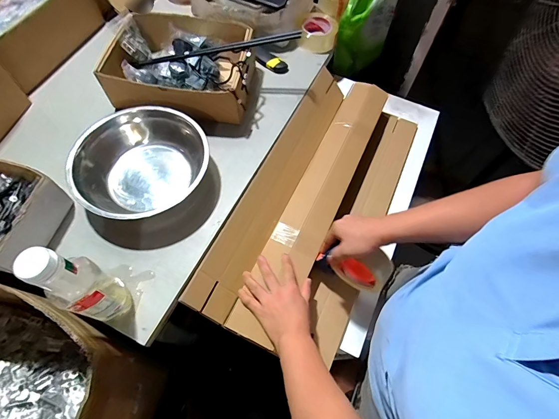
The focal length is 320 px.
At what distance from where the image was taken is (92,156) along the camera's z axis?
568 mm

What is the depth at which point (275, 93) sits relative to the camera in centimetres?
78.1

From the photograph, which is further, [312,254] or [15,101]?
[15,101]

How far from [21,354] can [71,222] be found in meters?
0.370

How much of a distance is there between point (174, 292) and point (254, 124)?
40.6cm

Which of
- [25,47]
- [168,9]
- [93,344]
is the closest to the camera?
[93,344]

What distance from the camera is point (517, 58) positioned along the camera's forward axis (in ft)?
2.676

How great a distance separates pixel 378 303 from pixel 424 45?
72.4cm

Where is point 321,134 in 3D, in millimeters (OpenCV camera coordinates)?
(100, -178, 748)

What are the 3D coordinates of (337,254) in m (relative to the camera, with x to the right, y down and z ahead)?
(0.093, 0.072, 0.503)

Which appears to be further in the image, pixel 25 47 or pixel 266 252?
pixel 25 47

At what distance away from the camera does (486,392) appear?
22.2 centimetres

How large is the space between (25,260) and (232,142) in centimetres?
44.2

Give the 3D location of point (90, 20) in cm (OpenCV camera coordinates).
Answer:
(-52.4, -52.4, 87.3)

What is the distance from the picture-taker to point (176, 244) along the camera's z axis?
1.945ft

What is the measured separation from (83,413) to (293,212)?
0.474 m

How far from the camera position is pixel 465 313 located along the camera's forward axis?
27.1 centimetres

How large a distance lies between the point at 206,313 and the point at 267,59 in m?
0.650

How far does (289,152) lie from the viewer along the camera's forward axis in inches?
27.75

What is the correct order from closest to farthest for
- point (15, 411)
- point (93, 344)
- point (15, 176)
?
point (93, 344), point (15, 176), point (15, 411)

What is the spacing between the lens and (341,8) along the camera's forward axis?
2.822ft

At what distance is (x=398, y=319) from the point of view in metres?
0.418

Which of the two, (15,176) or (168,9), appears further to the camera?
(168,9)
